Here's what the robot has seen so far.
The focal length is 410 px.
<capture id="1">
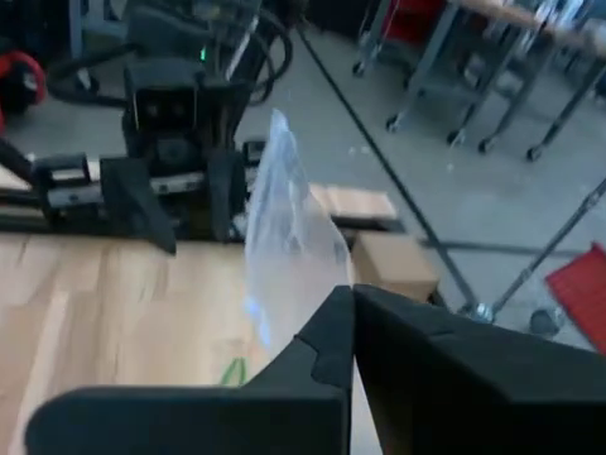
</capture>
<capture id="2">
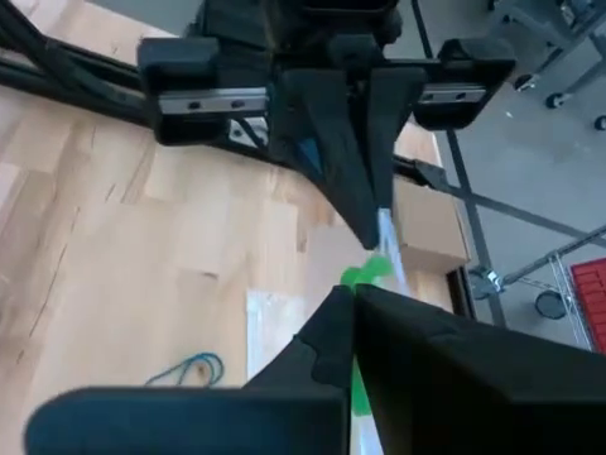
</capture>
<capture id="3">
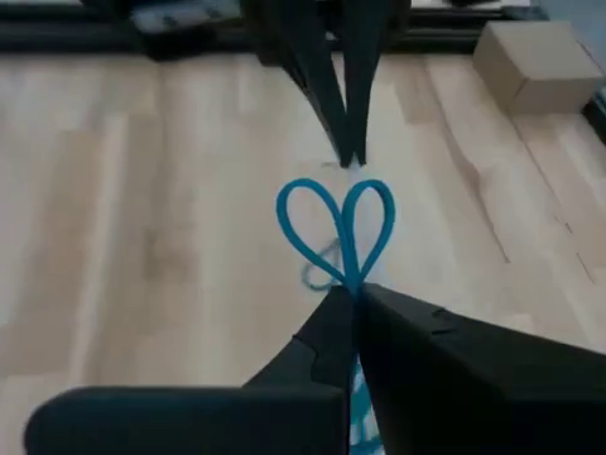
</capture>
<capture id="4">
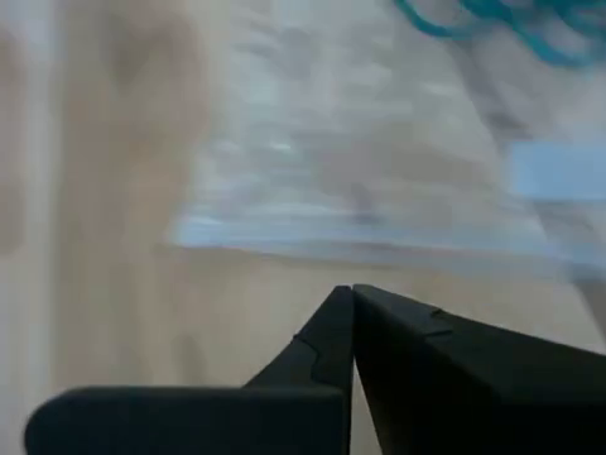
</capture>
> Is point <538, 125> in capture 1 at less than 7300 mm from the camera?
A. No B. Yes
B.
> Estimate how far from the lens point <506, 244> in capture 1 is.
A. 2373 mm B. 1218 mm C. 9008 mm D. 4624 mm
A.
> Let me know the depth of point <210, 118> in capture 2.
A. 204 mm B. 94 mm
A.
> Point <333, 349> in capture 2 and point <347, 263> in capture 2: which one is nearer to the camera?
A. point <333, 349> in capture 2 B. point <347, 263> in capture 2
A.
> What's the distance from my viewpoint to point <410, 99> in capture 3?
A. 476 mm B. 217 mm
A.
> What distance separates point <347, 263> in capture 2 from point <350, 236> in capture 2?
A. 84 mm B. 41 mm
B.
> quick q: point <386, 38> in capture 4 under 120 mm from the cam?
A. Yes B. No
B.
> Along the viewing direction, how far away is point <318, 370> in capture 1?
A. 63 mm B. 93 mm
A.
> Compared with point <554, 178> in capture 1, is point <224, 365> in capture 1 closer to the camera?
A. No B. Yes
B.
